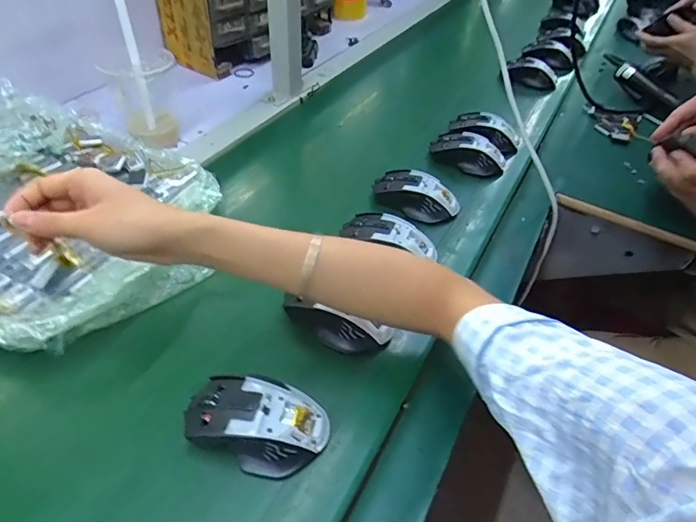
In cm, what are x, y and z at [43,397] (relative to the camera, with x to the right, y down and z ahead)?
(-38.2, 17.2, 60.4)

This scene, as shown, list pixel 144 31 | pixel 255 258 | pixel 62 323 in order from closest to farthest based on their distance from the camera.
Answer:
pixel 255 258 → pixel 62 323 → pixel 144 31

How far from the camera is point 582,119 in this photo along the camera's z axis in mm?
821

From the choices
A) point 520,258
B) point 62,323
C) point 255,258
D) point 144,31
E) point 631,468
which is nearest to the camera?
point 631,468

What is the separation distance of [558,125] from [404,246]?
18.58 inches

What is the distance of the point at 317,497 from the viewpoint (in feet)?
1.206

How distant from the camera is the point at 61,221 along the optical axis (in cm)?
33.9

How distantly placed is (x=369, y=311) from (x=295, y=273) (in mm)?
71

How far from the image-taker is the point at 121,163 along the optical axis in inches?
22.31

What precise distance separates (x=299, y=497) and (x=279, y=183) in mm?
753

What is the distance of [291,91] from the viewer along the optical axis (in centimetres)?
85.0

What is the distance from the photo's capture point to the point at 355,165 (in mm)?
904

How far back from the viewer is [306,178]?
0.986 meters

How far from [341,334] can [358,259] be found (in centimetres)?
11.6

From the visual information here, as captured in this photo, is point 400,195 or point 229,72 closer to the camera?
point 400,195

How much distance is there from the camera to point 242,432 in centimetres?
36.4

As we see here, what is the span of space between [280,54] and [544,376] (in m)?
0.708

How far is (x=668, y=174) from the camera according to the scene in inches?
23.32

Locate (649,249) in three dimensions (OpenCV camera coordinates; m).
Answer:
(0.432, -0.016, 0.655)

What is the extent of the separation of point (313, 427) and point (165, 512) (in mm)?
403

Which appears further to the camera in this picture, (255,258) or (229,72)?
(229,72)

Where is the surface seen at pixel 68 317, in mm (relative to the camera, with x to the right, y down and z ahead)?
(-244, 50, 420)

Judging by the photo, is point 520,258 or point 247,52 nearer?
point 520,258
